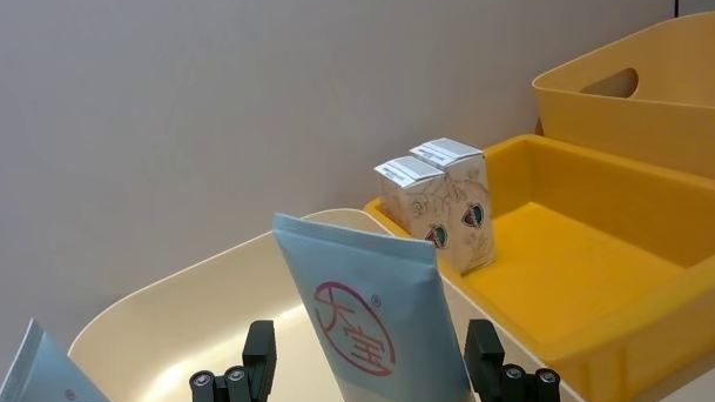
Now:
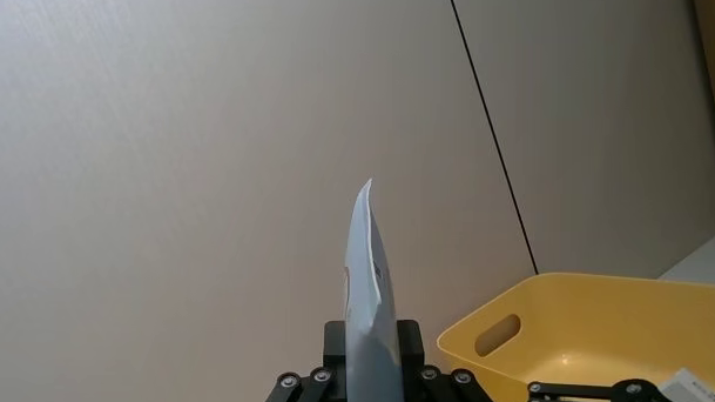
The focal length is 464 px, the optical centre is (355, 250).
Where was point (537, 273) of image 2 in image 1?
[677, 15]
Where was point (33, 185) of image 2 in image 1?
out of view
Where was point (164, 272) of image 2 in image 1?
out of view
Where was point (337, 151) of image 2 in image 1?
out of view
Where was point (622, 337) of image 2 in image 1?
out of view
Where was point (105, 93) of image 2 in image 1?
out of view
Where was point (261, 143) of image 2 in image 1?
out of view
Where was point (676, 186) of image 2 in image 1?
out of view
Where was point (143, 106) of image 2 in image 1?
out of view
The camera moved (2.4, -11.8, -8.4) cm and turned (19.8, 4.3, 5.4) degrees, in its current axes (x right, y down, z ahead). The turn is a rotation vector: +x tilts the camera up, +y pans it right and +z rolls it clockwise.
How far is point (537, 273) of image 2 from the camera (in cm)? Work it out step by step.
Same point in image 1: (677, 15)
Lens distortion: small
Corrected for the turn = (677, 15) rotated by (-19.8, -4.3, -5.4) degrees = (585, 175)
Shift in y = 175 - 273 = -98 px
Pixels from centre = 175 - 250 = -75 px
Depth = (focal length * move down - pixels from centre * move ahead) / shift = (464 * (-11.8) - (-75) * (-8.4)) / (-98) = (-5475.2 - 630) / (-98) = -6105.2 / (-98) = 62.3 cm
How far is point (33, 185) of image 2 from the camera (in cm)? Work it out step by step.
Same point in image 1: out of view, so can't triangulate
Depth by eye ~ 37.9 cm
